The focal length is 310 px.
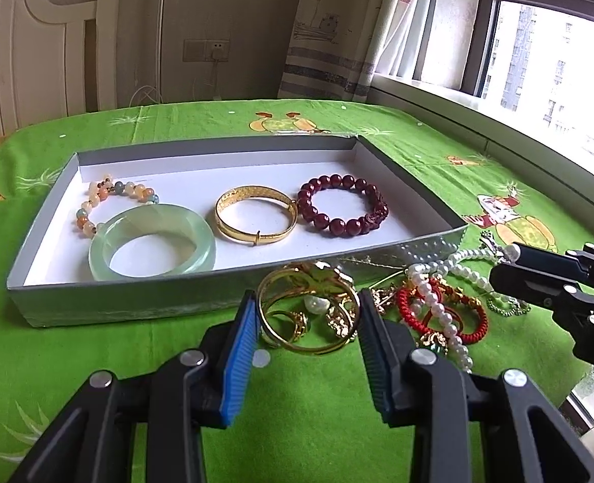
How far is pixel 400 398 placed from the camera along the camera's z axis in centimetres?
6.9

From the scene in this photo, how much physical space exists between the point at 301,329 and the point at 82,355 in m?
0.115

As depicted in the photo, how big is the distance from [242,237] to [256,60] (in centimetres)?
112.7

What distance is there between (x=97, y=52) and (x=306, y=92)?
2.516 feet

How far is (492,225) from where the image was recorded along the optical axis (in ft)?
0.881

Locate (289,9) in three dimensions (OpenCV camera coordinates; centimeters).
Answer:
(-3.7, -90.2, 98.5)

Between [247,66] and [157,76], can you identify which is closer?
[157,76]

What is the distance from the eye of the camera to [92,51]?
2.574 ft

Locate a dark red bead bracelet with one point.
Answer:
[342, 205]

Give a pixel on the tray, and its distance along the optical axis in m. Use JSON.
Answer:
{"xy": [132, 304], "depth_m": 0.137}

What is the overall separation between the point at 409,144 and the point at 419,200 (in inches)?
8.67

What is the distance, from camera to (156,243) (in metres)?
0.192

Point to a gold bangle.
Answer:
(307, 312)

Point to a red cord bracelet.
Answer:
[472,325]

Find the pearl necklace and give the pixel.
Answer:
(444, 319)

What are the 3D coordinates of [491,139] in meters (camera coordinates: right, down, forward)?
(0.348, -0.178, 0.463)

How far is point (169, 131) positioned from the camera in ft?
1.223

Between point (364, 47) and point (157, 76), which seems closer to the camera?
point (364, 47)

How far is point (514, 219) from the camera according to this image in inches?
11.27

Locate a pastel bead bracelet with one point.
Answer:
(106, 203)

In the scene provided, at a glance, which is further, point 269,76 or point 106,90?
point 269,76

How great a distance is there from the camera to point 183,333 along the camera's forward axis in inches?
5.83

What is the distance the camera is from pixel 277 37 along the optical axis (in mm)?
1046
